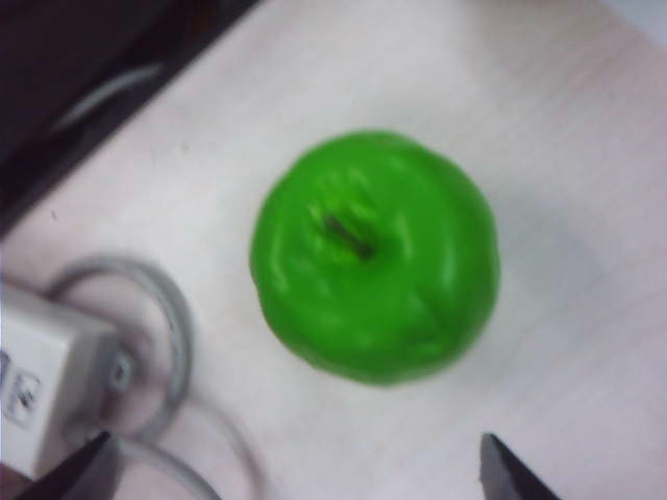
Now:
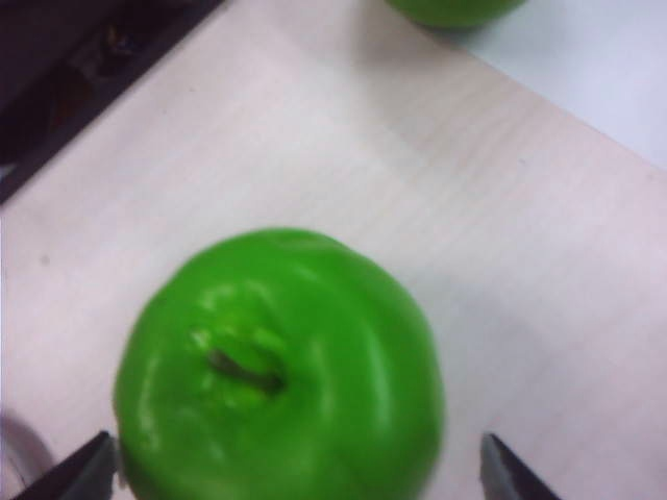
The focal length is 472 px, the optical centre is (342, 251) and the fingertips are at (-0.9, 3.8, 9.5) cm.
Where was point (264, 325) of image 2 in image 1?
[361, 202]
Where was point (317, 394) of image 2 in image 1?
[400, 250]
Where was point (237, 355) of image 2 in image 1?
[342, 221]
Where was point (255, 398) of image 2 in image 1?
[353, 258]
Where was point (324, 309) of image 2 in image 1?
[408, 193]
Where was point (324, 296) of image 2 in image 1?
[408, 180]
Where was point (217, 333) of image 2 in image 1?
[326, 207]
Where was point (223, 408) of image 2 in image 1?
[331, 263]
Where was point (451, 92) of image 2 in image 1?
[553, 24]
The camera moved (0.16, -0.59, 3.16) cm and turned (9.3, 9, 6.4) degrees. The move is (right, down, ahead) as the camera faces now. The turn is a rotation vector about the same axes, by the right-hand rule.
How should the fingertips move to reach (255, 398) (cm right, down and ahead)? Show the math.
In image 1: (353, 258)
Lens distortion: small
Without the rotation = (353, 258) rotated by (-9.3, -9, -6.4) degrees = (283, 339)
Parallax in y = 339 - 398 = -59 px
Pixels from centre = 339 - 251 = 88 px
Depth = (focal length * move down - pixels from centre * move ahead) / parallax = (472 * (-0.59) - 88 * 3.16) / (-59) = (-278.48 - 278.08) / (-59) = -556.56 / (-59) = 9.4 cm
Right of the camera = (x - centre x) * depth / focal length = (255 - 342) * 9.4 / 472 = -1.7 cm
Down from the camera = (y - centre y) * depth / focal length = (398 - 251) * 9.4 / 472 = 2.9 cm
Offset = (right, down, depth) - fingertips = (-1.7, 2.9, 9.4) - (-0.9, 3.8, 9.5) = (-0.8, -0.9, -0.1) cm
Between the fingers? yes
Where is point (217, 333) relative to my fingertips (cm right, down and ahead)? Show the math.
In image 1: (326, 207)
Lens distortion: small
Without the rotation = (326, 207) rotated by (-9.3, -9, -6.4) degrees = (250, 290)
Parallax in y = 290 - 333 = -43 px
Pixels from centre = 290 - 251 = 39 px
Depth = (focal length * move down - pixels from centre * move ahead) / parallax = (472 * (-0.59) - 39 * 3.16) / (-43) = (-278.48 - 123.24) / (-43) = -401.72 / (-43) = 9.3 cm
Right of the camera = (x - centre x) * depth / focal length = (217 - 342) * 9.3 / 472 = -2.5 cm
Down from the camera = (y - centre y) * depth / focal length = (333 - 251) * 9.3 / 472 = 1.6 cm
Offset = (right, down, depth) - fingertips = (-2.5, 1.6, 9.3) - (-0.9, 3.8, 9.5) = (-1.6, -2.2, -0.2) cm
Between the fingers? no
